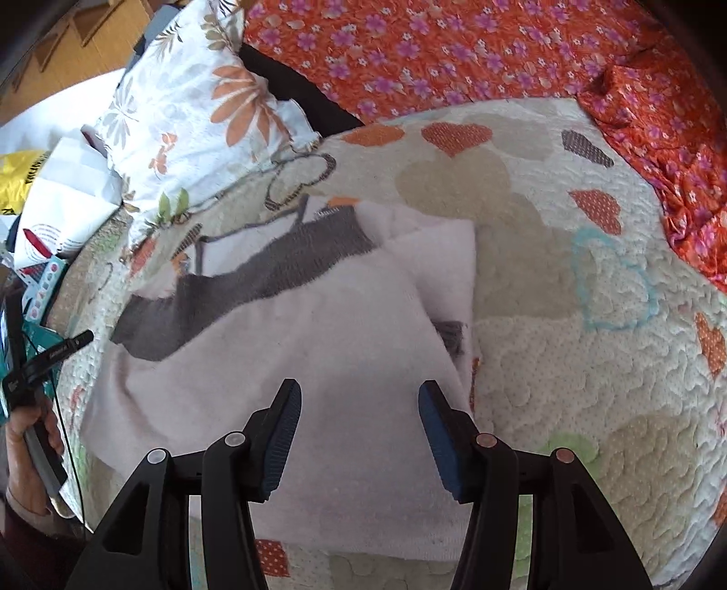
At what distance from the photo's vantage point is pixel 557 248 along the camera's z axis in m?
0.175

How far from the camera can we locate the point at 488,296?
0.177m

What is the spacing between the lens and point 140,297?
310mm

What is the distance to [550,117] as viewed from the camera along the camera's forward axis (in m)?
0.257

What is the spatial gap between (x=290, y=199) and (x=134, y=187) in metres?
0.379

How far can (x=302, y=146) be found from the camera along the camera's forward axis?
34.9cm

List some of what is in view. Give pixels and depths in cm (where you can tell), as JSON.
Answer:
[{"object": "white garment", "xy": [318, 345]}, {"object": "grey band", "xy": [255, 282]}, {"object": "bedspread", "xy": [568, 363], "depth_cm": 13.7}]

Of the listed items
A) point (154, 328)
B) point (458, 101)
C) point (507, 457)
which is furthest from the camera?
point (458, 101)

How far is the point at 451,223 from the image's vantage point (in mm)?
195

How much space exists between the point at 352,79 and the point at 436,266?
0.373 m

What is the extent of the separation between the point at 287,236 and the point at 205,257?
14.5cm

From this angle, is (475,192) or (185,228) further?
(185,228)

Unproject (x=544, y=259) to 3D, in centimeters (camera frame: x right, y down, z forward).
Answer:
(14.0, -4.0, 17.5)

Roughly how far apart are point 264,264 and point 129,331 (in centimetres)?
23.0

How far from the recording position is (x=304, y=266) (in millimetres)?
204

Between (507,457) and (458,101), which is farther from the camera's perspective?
(458,101)

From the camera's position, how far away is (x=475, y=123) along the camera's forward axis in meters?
0.277

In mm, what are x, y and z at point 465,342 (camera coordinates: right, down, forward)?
(61, 17, 153)
